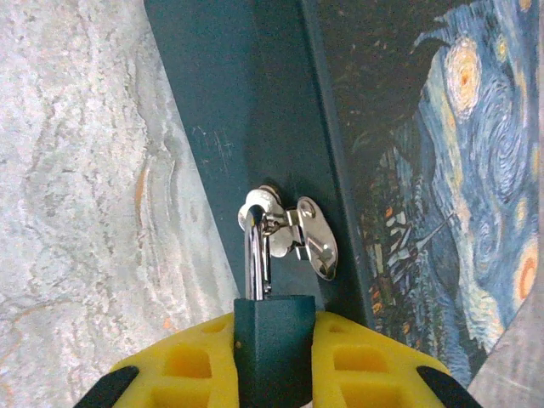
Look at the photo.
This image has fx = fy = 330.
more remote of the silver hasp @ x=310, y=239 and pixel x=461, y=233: pixel x=461, y=233
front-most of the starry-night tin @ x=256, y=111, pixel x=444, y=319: the starry-night tin @ x=256, y=111
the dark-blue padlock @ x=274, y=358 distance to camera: 70 millimeters
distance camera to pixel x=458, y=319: 114 millimeters
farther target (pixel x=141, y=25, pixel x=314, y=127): pixel x=141, y=25
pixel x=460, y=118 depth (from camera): 100 millimeters
